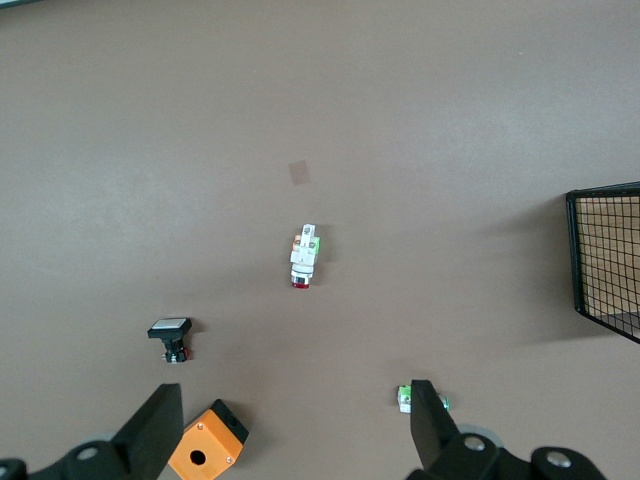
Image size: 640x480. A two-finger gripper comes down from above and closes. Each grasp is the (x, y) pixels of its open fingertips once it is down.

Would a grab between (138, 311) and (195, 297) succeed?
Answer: No

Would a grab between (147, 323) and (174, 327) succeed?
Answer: No

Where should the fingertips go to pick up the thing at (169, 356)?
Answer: [[160, 358], [193, 317]]

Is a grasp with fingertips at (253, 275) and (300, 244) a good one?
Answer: No

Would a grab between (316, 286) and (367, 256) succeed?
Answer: No

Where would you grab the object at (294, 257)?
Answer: [[287, 252], [324, 258]]

